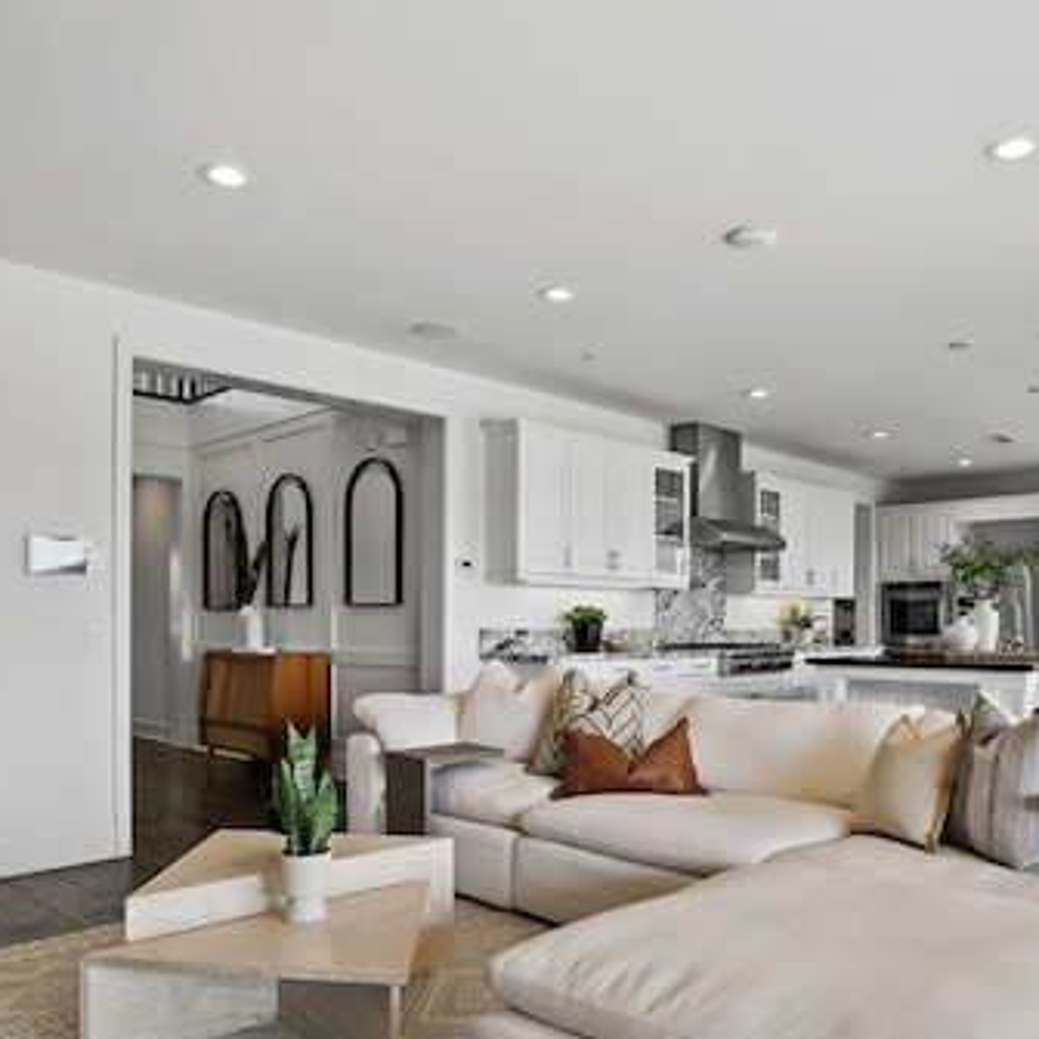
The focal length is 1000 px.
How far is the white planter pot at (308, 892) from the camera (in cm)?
244.3
